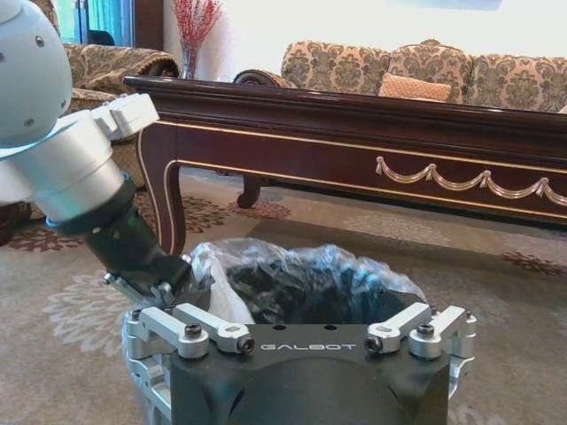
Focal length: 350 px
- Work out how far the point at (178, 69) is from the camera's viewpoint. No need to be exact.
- Its depth is about 1.7m.
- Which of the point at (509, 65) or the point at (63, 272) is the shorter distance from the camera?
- The nearer one is the point at (63, 272).
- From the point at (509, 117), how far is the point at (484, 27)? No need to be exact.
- Best guess: 2.3m.
